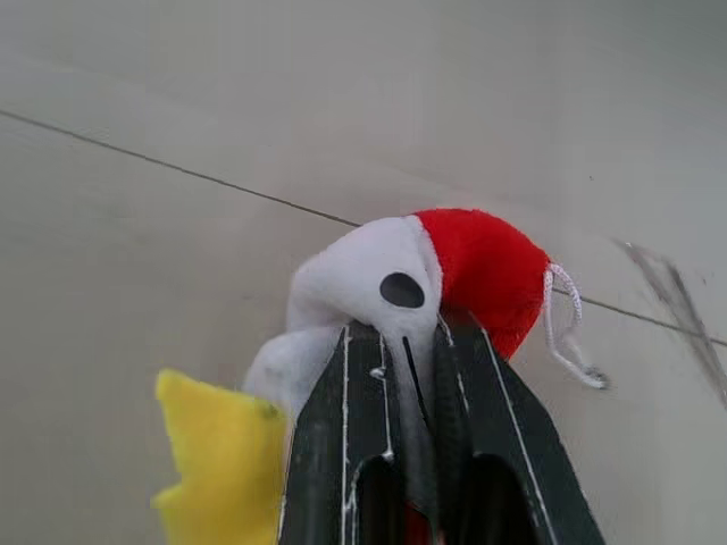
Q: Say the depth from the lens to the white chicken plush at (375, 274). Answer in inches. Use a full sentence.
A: From where the picture was taken, the white chicken plush at (375, 274) is about 3.4 in away.
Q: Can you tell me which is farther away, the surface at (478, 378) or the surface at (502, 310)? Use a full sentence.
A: In terms of distance to the camera, between the surface at (478, 378) and the surface at (502, 310) the larger belongs to the surface at (502, 310).
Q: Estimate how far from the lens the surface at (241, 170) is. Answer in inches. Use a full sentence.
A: The camera sees the surface at (241, 170) at a depth of 5.5 in.
